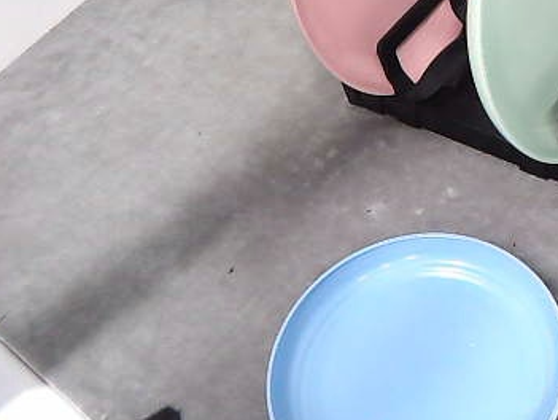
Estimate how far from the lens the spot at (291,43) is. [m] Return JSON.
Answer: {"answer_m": 0.753}
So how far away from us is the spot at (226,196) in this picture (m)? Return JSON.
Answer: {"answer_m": 0.649}
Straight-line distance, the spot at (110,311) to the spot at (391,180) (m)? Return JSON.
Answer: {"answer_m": 0.256}
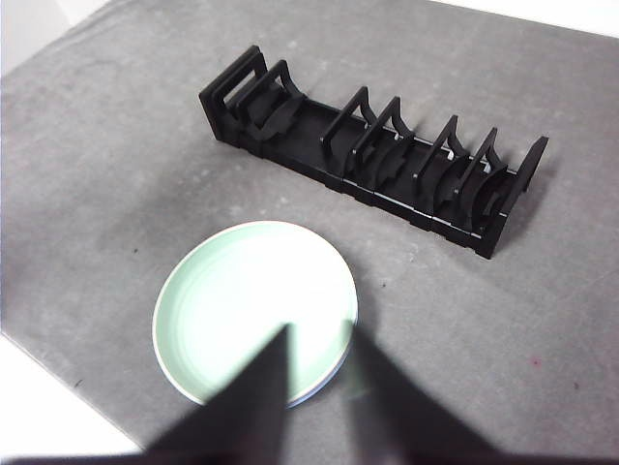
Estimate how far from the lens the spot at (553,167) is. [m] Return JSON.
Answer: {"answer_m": 0.529}
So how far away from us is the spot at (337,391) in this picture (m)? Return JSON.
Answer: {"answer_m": 0.412}
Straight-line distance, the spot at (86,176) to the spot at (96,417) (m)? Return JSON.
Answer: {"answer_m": 0.332}
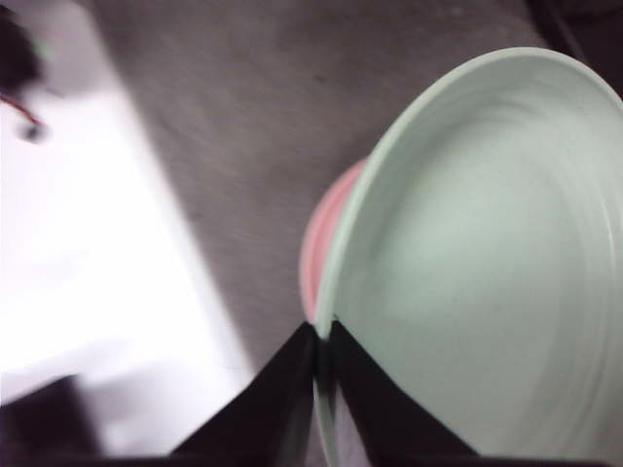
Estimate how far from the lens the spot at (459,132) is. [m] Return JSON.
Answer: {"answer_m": 0.128}
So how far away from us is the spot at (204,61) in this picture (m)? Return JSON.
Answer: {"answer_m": 0.381}
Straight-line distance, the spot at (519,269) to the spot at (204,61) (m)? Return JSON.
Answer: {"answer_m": 0.326}
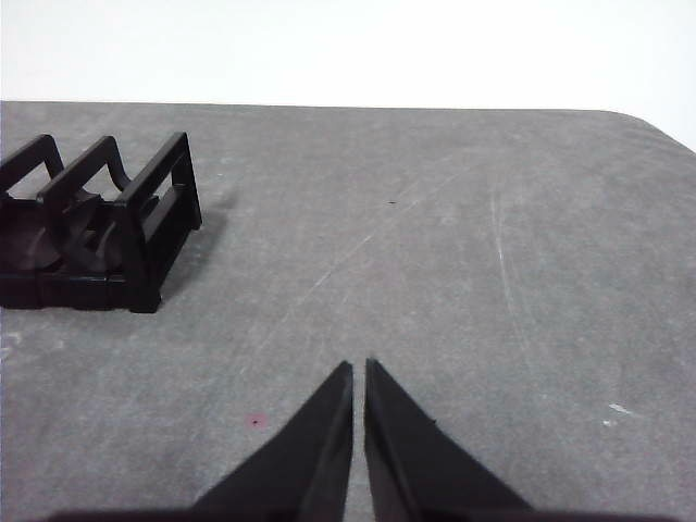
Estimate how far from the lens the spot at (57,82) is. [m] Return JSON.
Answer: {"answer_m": 0.661}
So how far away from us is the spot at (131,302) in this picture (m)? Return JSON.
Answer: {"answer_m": 0.310}
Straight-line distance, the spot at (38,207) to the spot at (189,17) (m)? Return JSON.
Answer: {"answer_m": 0.440}
